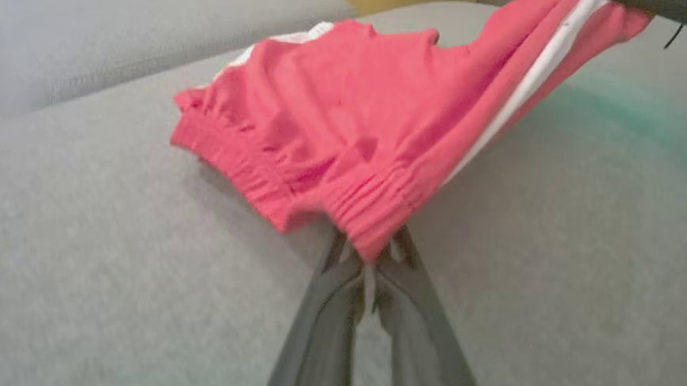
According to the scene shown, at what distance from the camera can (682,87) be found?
33.4 cm

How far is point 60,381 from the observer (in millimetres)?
143

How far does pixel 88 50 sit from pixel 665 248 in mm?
631

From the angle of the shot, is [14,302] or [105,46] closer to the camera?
[14,302]

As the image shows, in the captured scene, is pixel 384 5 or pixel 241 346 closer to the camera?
pixel 241 346

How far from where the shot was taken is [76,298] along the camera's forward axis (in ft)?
0.554

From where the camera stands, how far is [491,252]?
0.605 ft

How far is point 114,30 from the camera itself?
542 mm

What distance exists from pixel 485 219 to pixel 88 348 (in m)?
0.185

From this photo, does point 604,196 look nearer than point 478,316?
No

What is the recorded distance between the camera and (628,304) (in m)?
0.171

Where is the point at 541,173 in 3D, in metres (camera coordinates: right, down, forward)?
(0.121, -0.012, 0.228)

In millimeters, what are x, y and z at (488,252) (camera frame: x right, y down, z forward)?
(71, 29, 185)

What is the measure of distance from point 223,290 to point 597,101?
12.37 inches

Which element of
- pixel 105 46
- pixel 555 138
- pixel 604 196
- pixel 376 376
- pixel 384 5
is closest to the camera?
pixel 376 376

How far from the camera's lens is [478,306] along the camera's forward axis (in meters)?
0.165

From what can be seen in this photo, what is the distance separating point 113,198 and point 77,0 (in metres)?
0.639

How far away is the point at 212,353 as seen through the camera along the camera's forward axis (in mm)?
150

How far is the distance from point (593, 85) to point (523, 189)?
18.2 cm

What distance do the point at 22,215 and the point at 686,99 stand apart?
497 mm

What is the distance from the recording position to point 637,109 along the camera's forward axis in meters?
0.297

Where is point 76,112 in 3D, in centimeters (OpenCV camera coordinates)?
(-20.7, -6.3, 30.6)

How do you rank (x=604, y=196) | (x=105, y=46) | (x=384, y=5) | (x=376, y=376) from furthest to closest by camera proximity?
(x=384, y=5) → (x=105, y=46) → (x=604, y=196) → (x=376, y=376)
